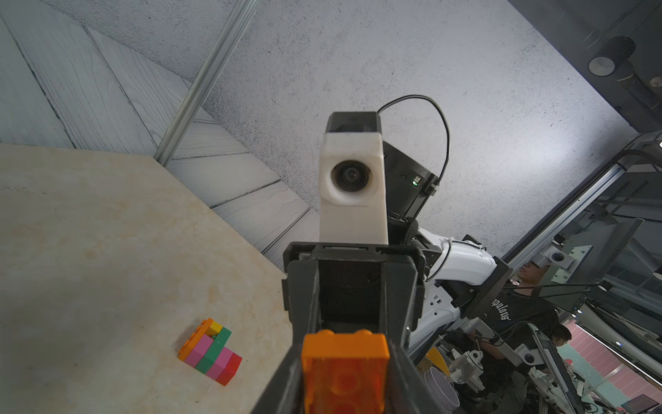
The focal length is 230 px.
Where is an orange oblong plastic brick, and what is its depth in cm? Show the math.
Pixel: (343, 360)
Opposite edges: (303, 371), (386, 371)
Apparent size = 386 - 303 = 83 px
Real size ~ 2.7 cm
Distance from the camera = focal length * real size / apparent size = 230 * 2.7 / 83 = 7.5 cm
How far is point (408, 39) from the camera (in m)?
0.64
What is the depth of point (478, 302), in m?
0.42
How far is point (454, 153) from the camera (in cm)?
67.2
